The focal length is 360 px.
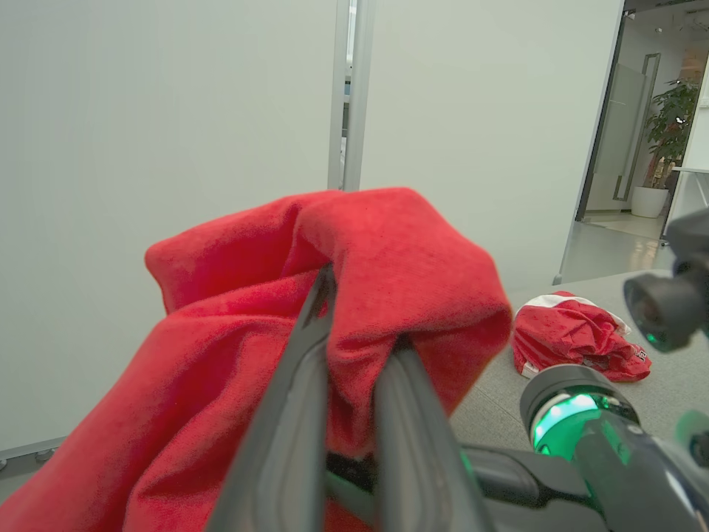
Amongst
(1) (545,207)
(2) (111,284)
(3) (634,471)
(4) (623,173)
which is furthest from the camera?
(4) (623,173)

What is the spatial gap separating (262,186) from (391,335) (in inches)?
27.73

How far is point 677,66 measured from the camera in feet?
12.920

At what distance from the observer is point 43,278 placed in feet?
1.881

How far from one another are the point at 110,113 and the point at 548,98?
3.871ft

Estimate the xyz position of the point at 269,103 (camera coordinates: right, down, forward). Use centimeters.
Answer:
(-16.2, -31.7, 68.3)

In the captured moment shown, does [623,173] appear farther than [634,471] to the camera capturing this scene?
Yes

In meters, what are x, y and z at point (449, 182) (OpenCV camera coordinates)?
(0.263, -0.231, 0.999)

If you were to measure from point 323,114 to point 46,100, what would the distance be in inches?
18.76

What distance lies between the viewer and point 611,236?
3.726 metres

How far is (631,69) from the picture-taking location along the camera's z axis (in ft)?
12.705

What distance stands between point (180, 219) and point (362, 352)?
2.247 ft

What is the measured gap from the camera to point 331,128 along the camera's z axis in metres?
0.768

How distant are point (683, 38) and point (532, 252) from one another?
464.5 cm

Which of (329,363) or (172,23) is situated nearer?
(329,363)

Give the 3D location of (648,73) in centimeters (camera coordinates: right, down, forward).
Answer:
(329.8, -215.1, 395.5)

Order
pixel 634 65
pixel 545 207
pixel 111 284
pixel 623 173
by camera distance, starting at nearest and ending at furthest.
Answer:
pixel 111 284 → pixel 545 207 → pixel 634 65 → pixel 623 173

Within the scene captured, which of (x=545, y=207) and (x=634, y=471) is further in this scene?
(x=545, y=207)

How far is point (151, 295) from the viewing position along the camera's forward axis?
675 millimetres

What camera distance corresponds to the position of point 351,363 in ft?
0.222

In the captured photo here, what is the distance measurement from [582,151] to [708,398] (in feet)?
3.470

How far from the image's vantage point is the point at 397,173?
0.898 m

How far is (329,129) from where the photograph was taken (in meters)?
0.767
